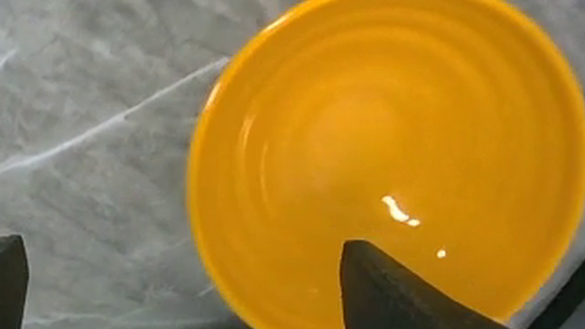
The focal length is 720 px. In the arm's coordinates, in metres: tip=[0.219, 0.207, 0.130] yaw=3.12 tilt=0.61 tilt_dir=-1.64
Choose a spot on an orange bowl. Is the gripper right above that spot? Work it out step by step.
Orange bowl: at (391, 162)
Spot straight below the gripper: (180, 169)
Error right in the image ≈ 0.076 m
Error up in the image ≈ -0.008 m
Image right, in the arm's axes = (cos(yaw), sin(yaw)) = (cos(3.12), sin(3.12)) = (-1.000, 0.022)
Image up, in the arm's axes = (-sin(yaw), cos(yaw)) = (-0.022, -1.000)
Move = error right × image right + error up × image up = 0.076 × (-1.000, 0.022) + (-0.008) × (-0.022, -1.000) = (-0.076, 0.010) m
New position = tip + move = (0.219, 0.207) + (-0.076, 0.010) = (0.143, 0.217) m
Length of the move = √((-0.076)² + 0.010²) = 0.077 m
Lined up (within 0.02 m)? 0.077 ≥ 0.02, so no
